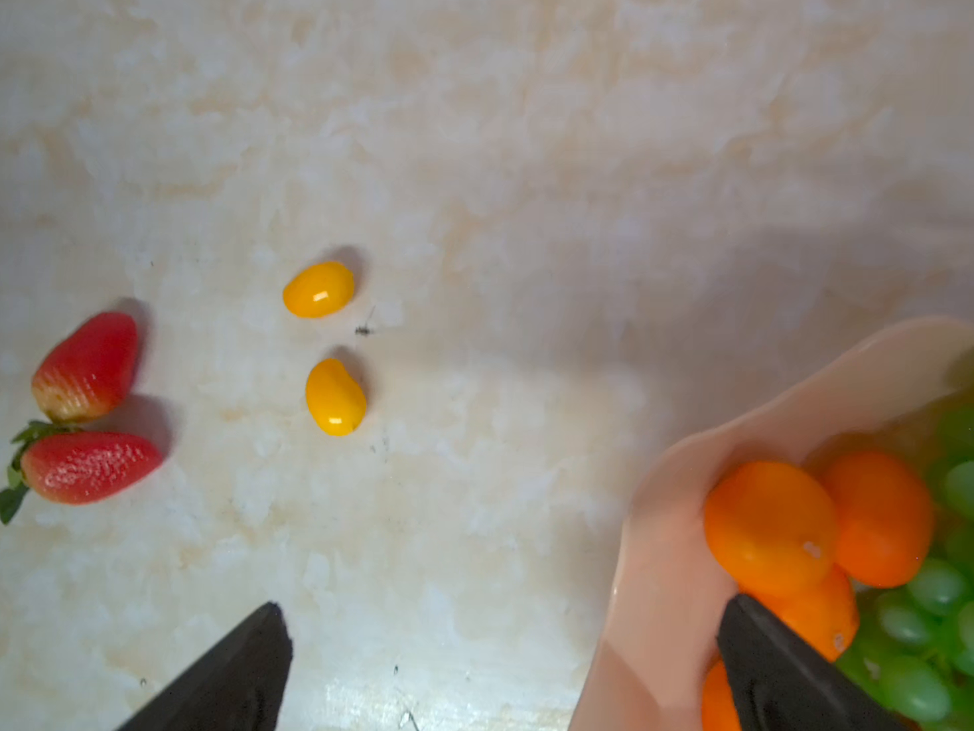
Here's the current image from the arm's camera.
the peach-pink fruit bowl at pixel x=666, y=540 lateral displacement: Right by 2 inches
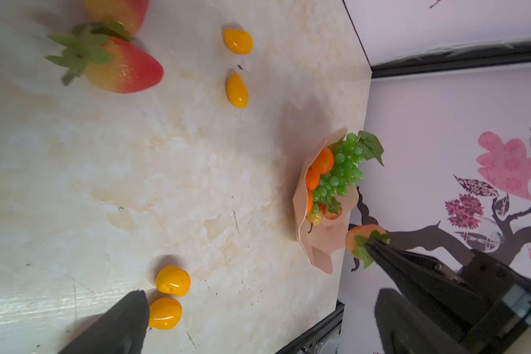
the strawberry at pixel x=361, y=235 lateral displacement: Right by 4 inches
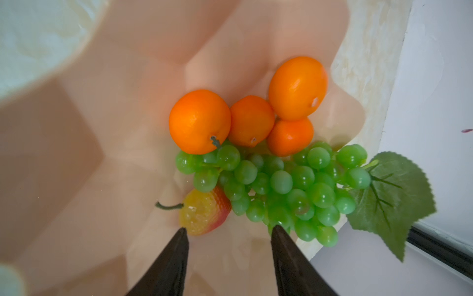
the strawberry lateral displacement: Left by 1 inch
